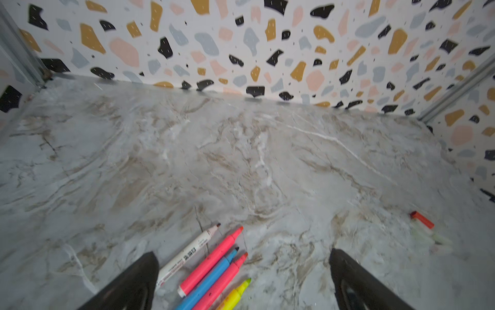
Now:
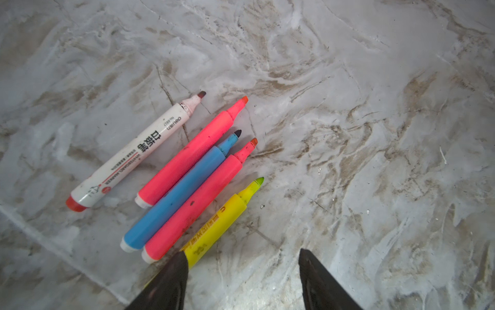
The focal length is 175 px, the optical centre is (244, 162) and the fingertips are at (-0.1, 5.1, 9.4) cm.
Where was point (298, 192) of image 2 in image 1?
[272, 288]
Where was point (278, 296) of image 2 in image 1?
out of view
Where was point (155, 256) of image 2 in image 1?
out of view
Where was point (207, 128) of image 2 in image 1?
[221, 246]
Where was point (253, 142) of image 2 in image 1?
[245, 254]
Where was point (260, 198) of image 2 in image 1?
[249, 292]
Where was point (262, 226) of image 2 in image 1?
out of view
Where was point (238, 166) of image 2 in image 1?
[236, 270]
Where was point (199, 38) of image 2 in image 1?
[218, 191]
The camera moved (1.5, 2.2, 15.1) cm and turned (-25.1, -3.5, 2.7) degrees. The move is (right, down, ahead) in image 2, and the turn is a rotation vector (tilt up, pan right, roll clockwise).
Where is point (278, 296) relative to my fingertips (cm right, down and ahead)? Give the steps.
In image 1: out of view, so can't triangulate
Depth ≈ 14.5 cm
Right of the camera ≈ 2.8 cm
Down from the camera ≈ 10.3 cm
From the fingertips = (right, down, depth) - fingertips = (2.8, 10.3, 14.5) - (-0.1, 5.1, 9.4) = (2.9, 5.2, 5.1) cm
Between the fingers? no
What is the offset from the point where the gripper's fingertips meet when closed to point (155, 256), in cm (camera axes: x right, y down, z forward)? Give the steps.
In image 1: out of view, so can't triangulate
Depth ≈ 12.6 cm
Right of the camera ≈ -6.5 cm
Down from the camera ≈ 6.3 cm
From the fingertips = (right, down, depth) - fingertips = (-6.5, 6.3, 12.6) - (-0.1, 5.1, 9.4) = (-6.4, 1.2, 3.2) cm
Between the fingers? no
